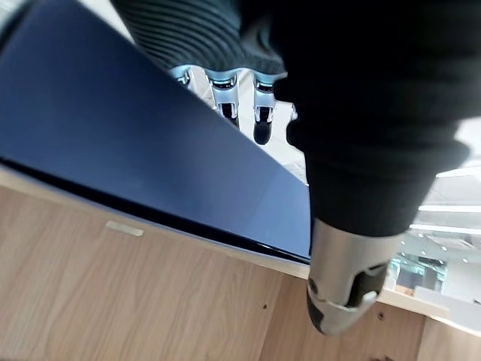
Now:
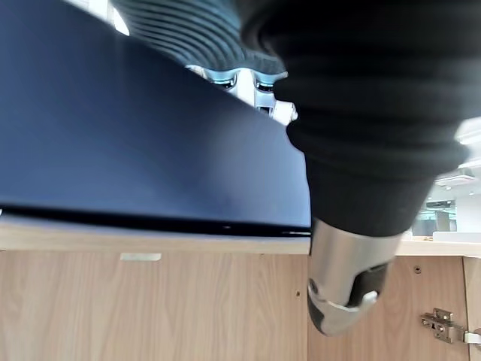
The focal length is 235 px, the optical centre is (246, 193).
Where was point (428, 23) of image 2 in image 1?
on the gripper
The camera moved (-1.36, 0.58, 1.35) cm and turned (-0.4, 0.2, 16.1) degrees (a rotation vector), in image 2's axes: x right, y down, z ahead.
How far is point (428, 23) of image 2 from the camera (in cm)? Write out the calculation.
Same point in image 1: it moves with the camera, so can't triangulate
Depth ≈ 4.4 cm
